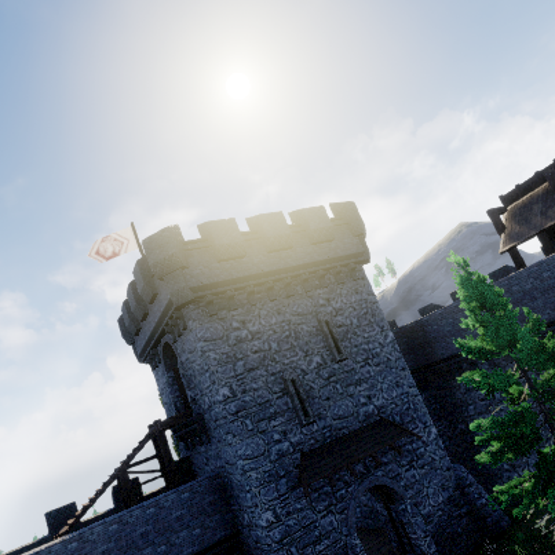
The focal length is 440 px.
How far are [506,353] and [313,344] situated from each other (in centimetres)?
854

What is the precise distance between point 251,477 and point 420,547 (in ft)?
27.1

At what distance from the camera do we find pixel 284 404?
18246 mm

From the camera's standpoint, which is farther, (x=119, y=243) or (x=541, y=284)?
(x=119, y=243)

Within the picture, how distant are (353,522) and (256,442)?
16.7ft

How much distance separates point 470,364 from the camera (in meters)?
23.7

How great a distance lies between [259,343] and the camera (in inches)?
746

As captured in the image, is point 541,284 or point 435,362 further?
point 435,362

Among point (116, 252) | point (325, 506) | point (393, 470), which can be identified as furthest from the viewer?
point (116, 252)

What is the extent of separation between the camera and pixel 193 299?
18080 mm

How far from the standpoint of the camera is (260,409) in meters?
17.7

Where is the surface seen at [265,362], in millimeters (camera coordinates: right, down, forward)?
(-570, 3747, 18678)

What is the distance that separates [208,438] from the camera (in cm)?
1909

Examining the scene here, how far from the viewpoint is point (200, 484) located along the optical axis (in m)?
18.4

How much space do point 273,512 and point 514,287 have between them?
14617mm

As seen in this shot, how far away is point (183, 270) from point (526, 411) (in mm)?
13121

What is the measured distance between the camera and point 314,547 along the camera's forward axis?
16.3m

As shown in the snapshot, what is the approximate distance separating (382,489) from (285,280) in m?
10.3

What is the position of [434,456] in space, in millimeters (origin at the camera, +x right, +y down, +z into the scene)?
(7267, 8426, 20279)

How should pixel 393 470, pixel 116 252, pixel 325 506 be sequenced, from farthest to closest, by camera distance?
pixel 116 252 → pixel 393 470 → pixel 325 506

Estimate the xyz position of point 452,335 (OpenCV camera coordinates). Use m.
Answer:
(9.38, 3.25, 24.02)

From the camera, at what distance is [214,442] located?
61.6 feet

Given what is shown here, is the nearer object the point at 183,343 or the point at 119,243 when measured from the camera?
the point at 183,343
